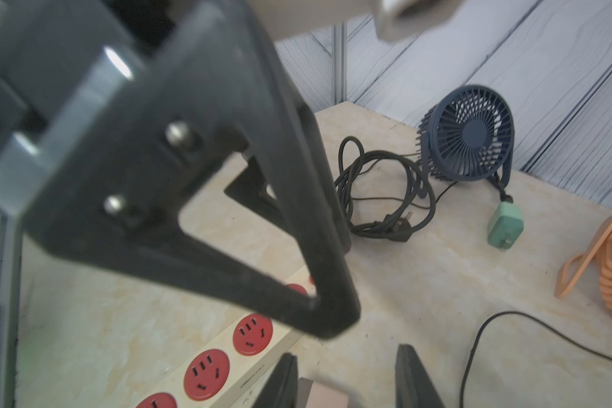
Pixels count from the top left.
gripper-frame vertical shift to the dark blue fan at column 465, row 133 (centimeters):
up by 4
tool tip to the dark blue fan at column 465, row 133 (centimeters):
35
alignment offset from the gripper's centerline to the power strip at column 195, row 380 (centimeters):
left by 12, down by 11
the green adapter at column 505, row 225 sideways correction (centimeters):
right by 21
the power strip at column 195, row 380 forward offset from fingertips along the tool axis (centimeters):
6
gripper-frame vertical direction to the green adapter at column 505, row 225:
down
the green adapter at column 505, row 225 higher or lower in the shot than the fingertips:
higher
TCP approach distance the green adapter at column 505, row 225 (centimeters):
20
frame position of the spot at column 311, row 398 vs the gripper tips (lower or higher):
lower
